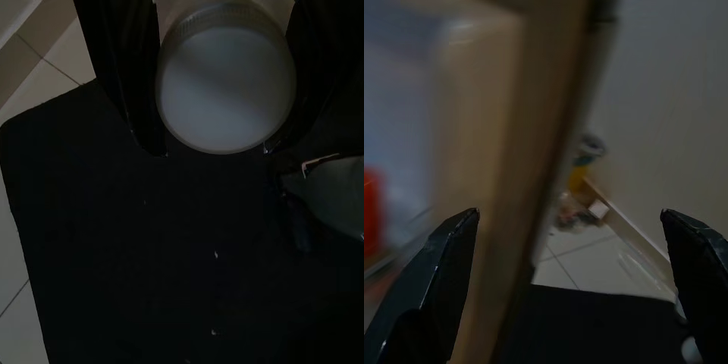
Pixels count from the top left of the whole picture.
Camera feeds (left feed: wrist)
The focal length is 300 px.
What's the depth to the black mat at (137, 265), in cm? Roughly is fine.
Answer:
Around 55 centimetres
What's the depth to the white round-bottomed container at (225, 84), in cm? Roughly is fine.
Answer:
Around 8 centimetres
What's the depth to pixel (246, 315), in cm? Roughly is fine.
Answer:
Around 50 centimetres
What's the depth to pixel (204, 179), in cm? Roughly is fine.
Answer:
Around 56 centimetres
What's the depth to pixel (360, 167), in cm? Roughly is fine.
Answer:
Around 25 centimetres
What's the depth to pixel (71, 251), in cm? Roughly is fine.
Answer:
Around 58 centimetres
